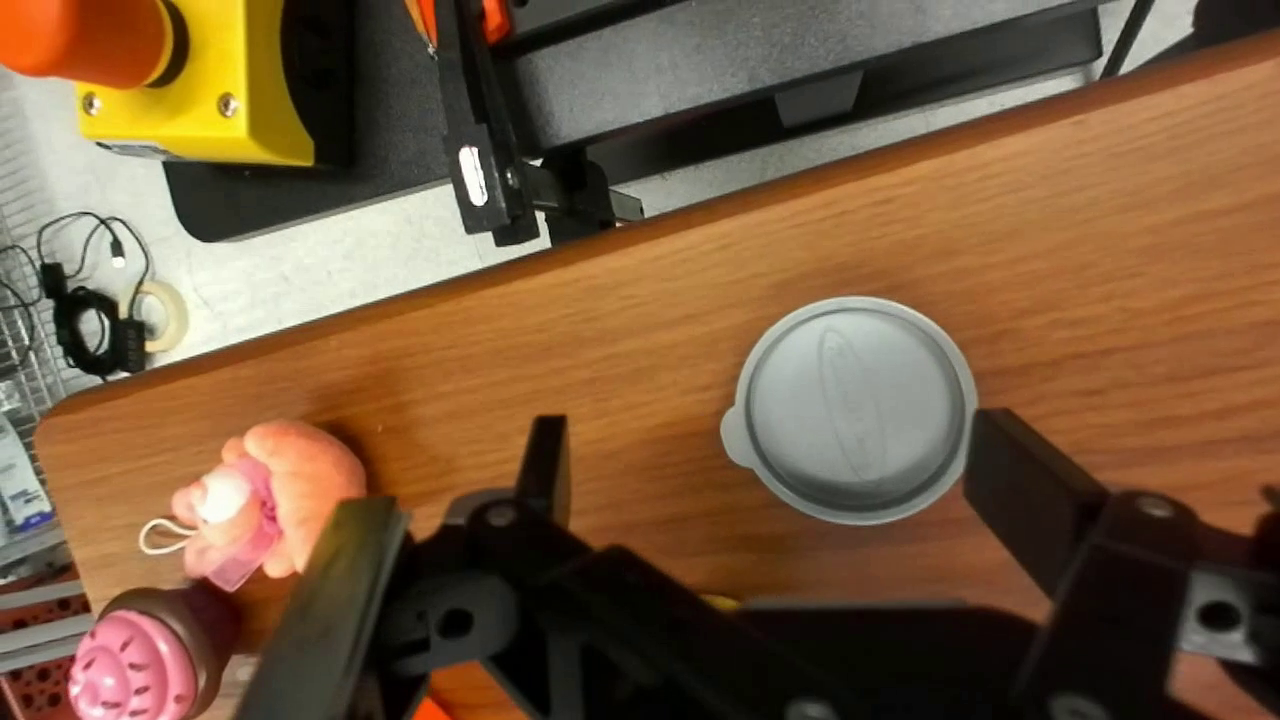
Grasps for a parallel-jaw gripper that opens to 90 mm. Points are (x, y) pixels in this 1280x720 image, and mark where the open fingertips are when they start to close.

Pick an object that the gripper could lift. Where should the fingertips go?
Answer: [[688, 413], [1013, 398]]

